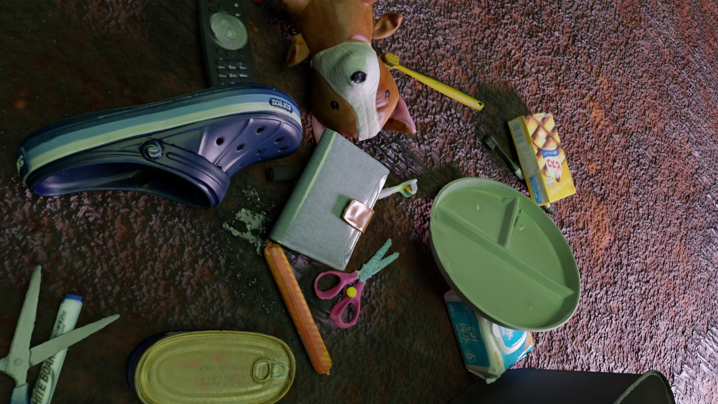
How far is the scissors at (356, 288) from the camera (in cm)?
60.7
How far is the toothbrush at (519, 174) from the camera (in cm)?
79.9
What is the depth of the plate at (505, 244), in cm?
67.9
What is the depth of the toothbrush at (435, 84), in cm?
71.3
